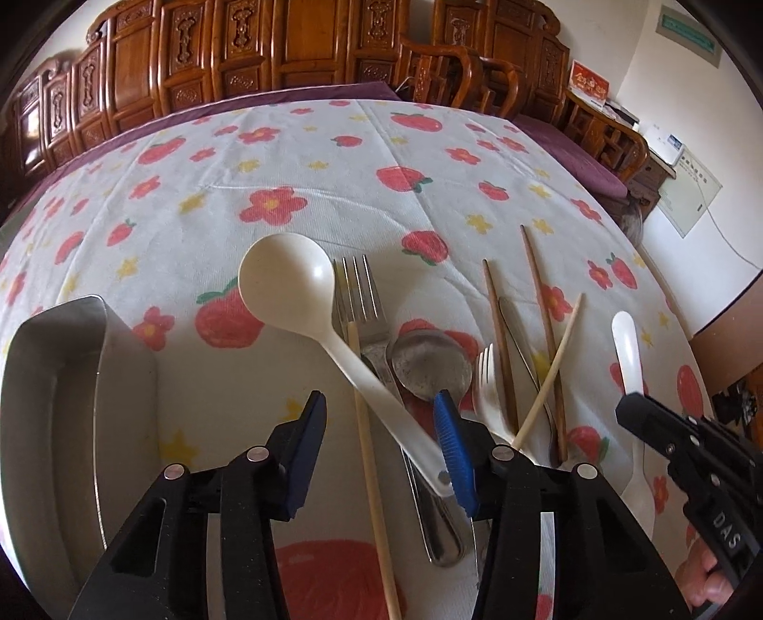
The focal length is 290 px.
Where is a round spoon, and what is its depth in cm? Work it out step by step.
Pixel: (430, 362)
Endpoints: (391, 362), (472, 369)
Apparent span = √((472 − 391)² + (369 − 362)²) = 81 px
Actual span ≈ 4.7 cm
Distance = focal length × actual span ÷ apparent span = 290 × 4.7 ÷ 81 = 16.8 cm
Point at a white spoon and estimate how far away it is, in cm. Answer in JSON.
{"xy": [284, 272], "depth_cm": 16.0}
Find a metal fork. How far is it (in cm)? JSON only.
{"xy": [358, 302], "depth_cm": 17.7}
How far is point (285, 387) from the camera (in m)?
0.14
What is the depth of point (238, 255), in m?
0.19
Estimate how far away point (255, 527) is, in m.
0.05
